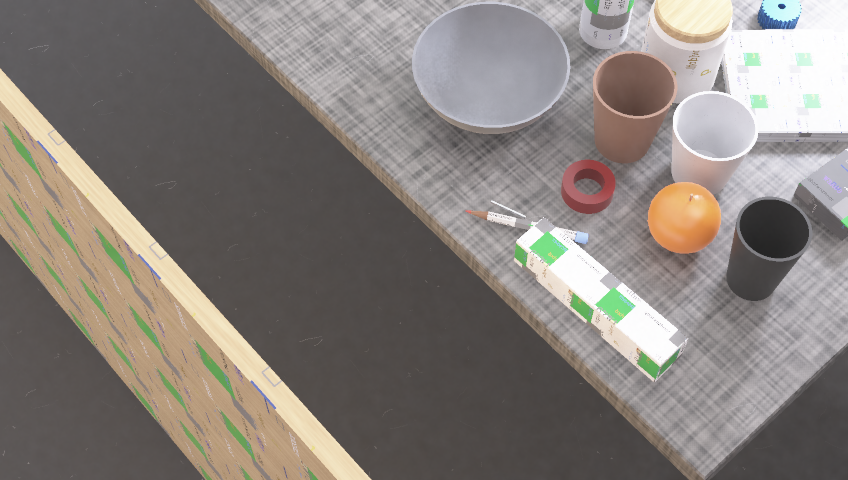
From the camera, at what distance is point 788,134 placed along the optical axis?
1350 mm

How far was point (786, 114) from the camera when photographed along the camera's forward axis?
1359mm

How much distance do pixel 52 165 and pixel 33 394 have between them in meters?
0.785

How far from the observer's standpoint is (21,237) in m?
1.788

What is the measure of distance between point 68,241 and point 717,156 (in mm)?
708

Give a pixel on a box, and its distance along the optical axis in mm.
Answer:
(600, 299), 1222 mm

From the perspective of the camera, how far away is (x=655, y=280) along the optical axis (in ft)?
4.197

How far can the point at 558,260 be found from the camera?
1.244 meters

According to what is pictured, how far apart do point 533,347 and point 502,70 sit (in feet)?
2.015

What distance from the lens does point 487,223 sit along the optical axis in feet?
4.307

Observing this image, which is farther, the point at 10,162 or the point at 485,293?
the point at 485,293

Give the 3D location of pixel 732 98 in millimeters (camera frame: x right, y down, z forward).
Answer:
(308, -141, 1286)

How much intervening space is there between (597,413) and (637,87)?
0.662 metres

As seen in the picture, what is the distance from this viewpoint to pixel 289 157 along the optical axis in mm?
2079

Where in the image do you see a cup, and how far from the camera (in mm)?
(768, 237), 1255 mm

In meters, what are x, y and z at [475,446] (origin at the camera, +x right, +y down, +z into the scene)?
(0.073, 0.294, 1.831)

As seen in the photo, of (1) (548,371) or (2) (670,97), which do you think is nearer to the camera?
(2) (670,97)

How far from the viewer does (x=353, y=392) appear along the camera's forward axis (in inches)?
73.74

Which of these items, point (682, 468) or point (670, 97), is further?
point (670, 97)
